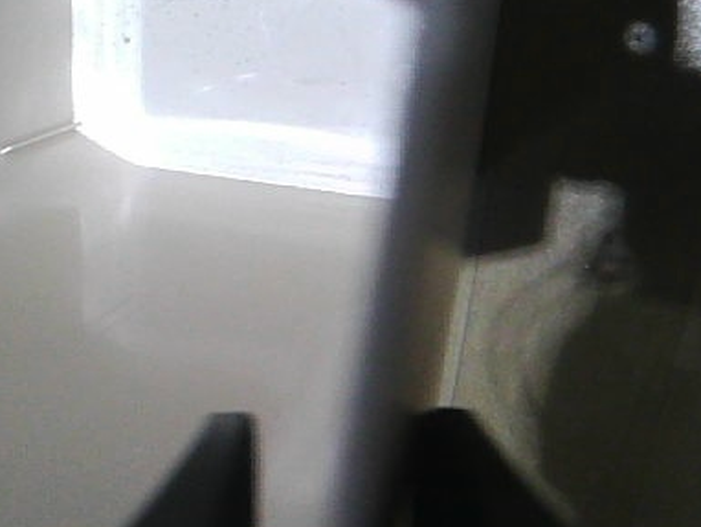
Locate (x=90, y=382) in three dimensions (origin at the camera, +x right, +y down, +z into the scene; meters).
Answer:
(-0.103, 0.047, 0.360)

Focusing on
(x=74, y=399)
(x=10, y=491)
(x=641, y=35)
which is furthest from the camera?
(x=641, y=35)

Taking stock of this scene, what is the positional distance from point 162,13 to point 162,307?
21.3cm

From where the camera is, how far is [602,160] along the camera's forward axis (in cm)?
58.6

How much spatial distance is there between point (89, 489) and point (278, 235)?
22.6cm

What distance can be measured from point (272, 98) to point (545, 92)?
17.4 centimetres

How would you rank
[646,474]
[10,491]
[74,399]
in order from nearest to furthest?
[10,491] → [74,399] → [646,474]

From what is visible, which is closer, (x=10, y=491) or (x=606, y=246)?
(x=10, y=491)

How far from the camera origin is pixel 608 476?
0.660m

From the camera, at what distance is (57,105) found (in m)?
0.544

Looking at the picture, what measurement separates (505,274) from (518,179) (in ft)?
0.218

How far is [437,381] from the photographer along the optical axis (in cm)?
63.9

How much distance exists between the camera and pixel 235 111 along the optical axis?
56.1cm

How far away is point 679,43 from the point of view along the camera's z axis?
0.563 metres

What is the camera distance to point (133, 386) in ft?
1.193

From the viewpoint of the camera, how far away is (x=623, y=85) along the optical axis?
57.3 cm

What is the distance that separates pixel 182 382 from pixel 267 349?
3.8cm

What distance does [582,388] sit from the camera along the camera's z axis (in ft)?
2.092

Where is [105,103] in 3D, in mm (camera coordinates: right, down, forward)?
(-154, -101, 569)

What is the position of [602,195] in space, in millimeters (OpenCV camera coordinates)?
(164, -44, 594)

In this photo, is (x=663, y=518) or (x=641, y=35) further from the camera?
(x=663, y=518)

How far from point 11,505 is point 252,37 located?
0.340m

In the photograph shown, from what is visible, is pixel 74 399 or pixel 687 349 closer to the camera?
pixel 74 399
